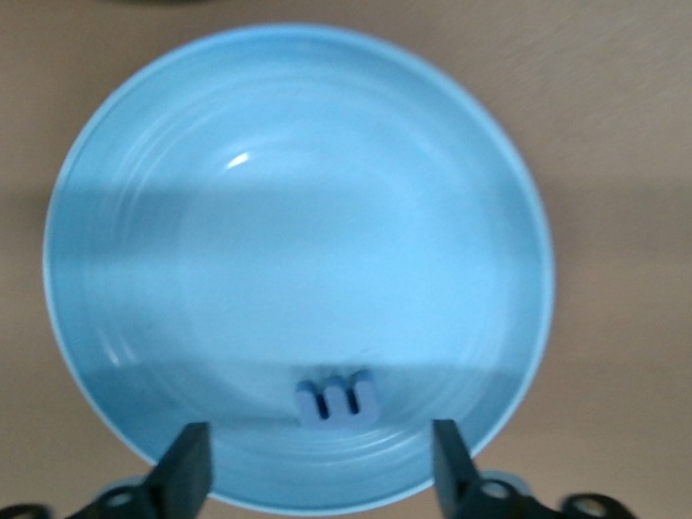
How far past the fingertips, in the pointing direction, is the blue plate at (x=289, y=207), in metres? 0.042 metres.
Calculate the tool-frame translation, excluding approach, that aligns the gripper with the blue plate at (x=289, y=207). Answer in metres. 0.015 metres left, 0.078 metres up.
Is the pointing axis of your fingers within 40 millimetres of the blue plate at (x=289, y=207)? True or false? False
